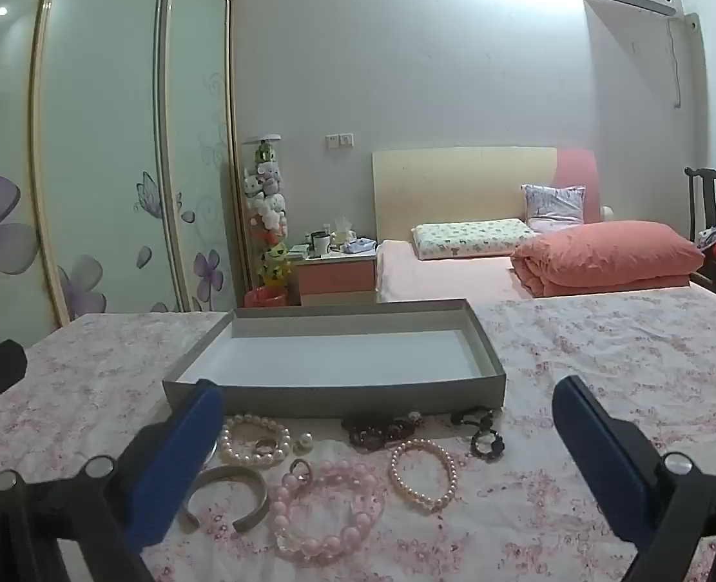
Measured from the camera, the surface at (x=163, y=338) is 546 millimeters away.
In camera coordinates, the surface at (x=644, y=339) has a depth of 401 millimeters.
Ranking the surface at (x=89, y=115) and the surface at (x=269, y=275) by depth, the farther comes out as the surface at (x=269, y=275).
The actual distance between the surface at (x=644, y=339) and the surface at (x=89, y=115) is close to 1593 millimeters.
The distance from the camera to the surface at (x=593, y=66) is 2036 millimeters.
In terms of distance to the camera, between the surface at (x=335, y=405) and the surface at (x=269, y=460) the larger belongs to the surface at (x=335, y=405).
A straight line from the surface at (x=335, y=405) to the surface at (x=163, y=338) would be 346 millimeters long.
